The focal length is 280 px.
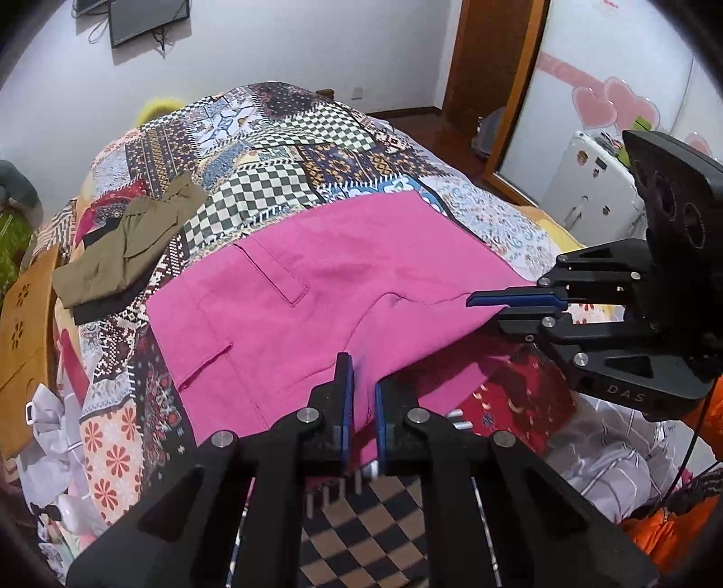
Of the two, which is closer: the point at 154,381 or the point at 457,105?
the point at 154,381

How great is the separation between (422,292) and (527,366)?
0.321 ft

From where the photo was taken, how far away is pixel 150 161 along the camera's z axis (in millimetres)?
480

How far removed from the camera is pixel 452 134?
1805 millimetres

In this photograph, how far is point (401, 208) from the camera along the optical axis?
10.78 inches

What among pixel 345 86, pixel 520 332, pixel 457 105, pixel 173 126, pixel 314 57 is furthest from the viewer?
pixel 457 105

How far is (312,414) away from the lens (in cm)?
7.5

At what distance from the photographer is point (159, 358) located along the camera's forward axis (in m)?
0.20

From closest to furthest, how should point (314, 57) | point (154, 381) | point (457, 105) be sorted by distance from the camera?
point (154, 381) → point (314, 57) → point (457, 105)

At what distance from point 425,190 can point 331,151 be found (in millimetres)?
186

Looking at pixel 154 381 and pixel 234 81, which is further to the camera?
pixel 234 81

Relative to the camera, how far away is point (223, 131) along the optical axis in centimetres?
51.4

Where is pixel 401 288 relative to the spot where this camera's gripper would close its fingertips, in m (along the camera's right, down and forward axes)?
(0.027, -0.037, 0.064)

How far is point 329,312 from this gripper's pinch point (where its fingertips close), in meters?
0.05

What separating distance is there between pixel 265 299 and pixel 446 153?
1811mm

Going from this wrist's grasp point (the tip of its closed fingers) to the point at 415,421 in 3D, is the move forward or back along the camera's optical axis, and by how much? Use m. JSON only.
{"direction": "back", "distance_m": 0.058}

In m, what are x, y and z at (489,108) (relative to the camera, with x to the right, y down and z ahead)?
(0.938, -1.351, 1.580)

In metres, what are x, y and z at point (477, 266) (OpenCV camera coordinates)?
(0.102, -0.022, 0.231)

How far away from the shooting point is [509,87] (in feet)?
4.39

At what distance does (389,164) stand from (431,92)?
212.3 cm

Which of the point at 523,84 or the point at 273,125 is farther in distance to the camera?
the point at 523,84

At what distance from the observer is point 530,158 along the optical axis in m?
1.09

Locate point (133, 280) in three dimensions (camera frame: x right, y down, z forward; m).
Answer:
(-0.347, -0.016, 0.313)

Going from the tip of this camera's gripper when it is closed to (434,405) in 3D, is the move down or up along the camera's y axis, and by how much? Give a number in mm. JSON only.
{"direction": "down", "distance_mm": 27}

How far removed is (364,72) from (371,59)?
0.361 feet

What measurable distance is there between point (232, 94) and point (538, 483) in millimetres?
912

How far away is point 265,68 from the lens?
1089 mm
